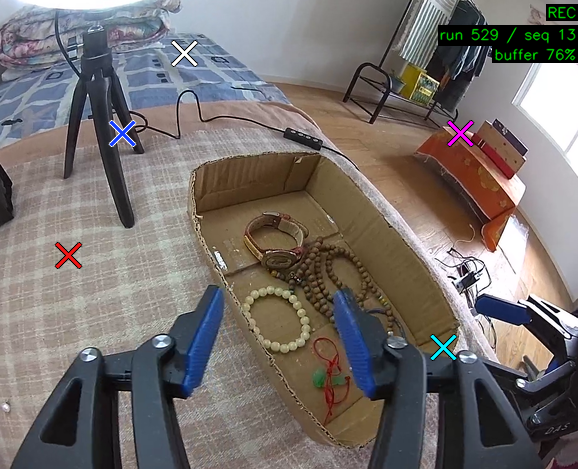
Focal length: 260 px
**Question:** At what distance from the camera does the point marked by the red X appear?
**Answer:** 18.1 centimetres, roughly.

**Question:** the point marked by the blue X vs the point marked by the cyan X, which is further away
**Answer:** I think the point marked by the blue X.

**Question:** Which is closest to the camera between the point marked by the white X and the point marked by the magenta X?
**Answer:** That would be the point marked by the white X.

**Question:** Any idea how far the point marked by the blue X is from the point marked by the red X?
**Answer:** My estimate is 22.4 centimetres.

